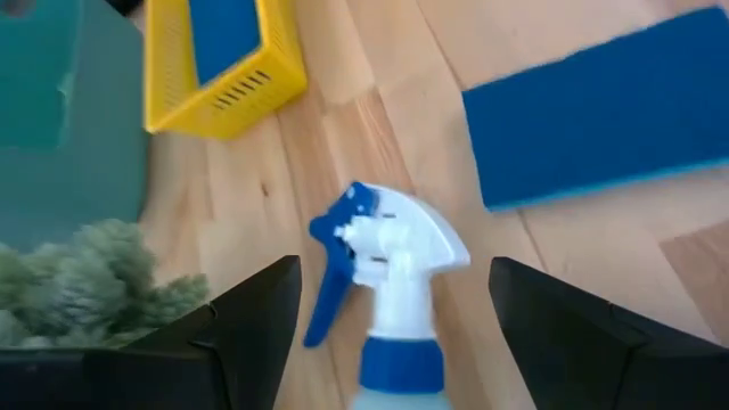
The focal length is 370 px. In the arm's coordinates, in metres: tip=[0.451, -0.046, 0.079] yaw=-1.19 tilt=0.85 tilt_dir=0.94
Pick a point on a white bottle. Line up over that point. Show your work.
White bottle: pixel (393, 244)
Going straight down, the gripper lands at: (479, 298)
Gap right in the image ≈ -0.019 m
Gap up in the image ≈ 0.019 m
Image right, in the arm's axes = (cos(yaw), sin(yaw)) = (cos(-1.19), sin(-1.19)) = (0.372, -0.928)
Image up, in the arm's axes = (-sin(yaw), cos(yaw)) = (0.928, 0.372)
Move = gap right * image right + gap up * image up = -0.019 * (0.372, -0.928) + 0.019 * (0.928, 0.372) = (0.011, 0.025) m
Target = tip + move = (0.451, -0.046) + (0.011, 0.025) = (0.462, -0.021) m
Length of the move = sqrt(0.011^2 + 0.025^2) = 0.027 m
Already lined up (within 0.02 m)? 0.027 >= 0.02, so no
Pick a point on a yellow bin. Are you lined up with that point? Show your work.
Yellow bin: pixel (211, 112)
Going straight down, the gripper lands at: (479, 298)
Gap right in the image ≈ -0.154 m
Gap up in the image ≈ 0.127 m
Image right, in the arm's axes = (cos(yaw), sin(yaw)) = (cos(-1.19), sin(-1.19)) = (0.372, -0.928)
Image up, in the arm's axes = (-sin(yaw), cos(yaw)) = (0.928, 0.372)
Move = gap right * image right + gap up * image up = -0.154 * (0.372, -0.928) + 0.127 * (0.928, 0.372) = (0.061, 0.190) m
Target = tip + move = (0.451, -0.046) + (0.061, 0.190) = (0.512, 0.144) m
Length of the move = sqrt(0.061^2 + 0.190^2) = 0.200 m
Lined up (within 0.02 m)? 0.200 >= 0.02, so no
